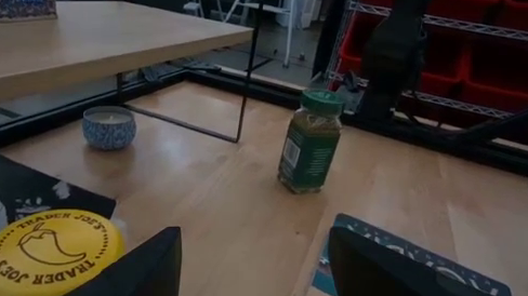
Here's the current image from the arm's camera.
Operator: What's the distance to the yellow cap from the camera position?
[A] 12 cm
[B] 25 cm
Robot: A
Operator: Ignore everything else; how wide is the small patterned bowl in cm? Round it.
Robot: 6 cm.
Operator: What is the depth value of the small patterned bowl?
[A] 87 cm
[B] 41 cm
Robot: B
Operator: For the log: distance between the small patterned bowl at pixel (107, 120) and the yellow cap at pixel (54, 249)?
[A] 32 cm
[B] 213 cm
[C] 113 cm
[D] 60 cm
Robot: A
